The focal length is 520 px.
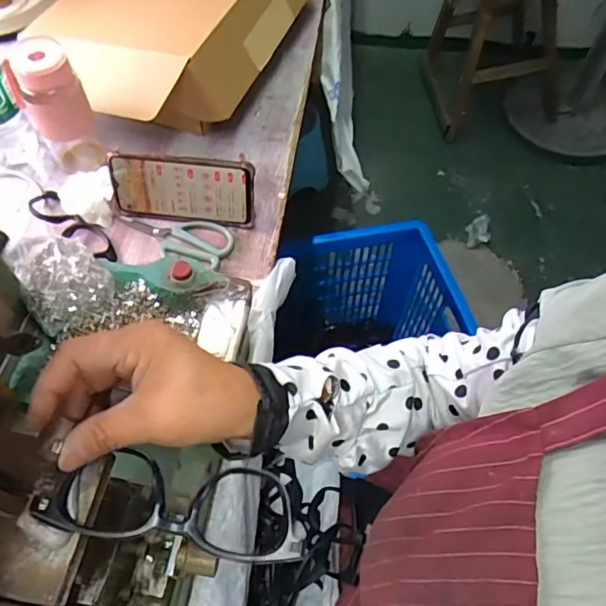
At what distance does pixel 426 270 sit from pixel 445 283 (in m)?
0.10

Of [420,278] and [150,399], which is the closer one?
[150,399]

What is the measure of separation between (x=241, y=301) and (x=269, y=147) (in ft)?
1.01

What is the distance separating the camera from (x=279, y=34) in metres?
0.81

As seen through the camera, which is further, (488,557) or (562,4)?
(562,4)

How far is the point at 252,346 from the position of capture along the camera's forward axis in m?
0.54

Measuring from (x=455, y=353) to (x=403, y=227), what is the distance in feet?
2.32

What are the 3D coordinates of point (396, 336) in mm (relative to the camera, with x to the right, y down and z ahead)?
(250, 89, 1380)

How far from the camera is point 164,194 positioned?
0.61m

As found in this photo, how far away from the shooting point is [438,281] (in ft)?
3.40

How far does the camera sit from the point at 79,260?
0.48m

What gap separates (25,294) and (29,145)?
333 mm

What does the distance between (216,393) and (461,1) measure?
186.7cm

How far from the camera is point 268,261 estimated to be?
23.68 inches

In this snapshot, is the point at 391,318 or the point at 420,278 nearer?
the point at 420,278

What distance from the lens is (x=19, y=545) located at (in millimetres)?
264

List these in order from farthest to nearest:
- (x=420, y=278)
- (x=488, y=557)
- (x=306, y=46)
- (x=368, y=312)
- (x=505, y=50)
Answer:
(x=505, y=50), (x=368, y=312), (x=420, y=278), (x=306, y=46), (x=488, y=557)

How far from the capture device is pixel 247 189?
0.58 m

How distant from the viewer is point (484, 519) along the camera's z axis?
0.862 ft

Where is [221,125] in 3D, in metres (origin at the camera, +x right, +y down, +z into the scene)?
(-0.111, -0.240, 0.695)

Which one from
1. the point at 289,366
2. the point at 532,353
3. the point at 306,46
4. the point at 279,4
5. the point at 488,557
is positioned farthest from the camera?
the point at 306,46

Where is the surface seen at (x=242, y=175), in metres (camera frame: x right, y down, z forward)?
(-0.068, -0.143, 0.577)

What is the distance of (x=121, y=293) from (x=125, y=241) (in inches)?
5.63
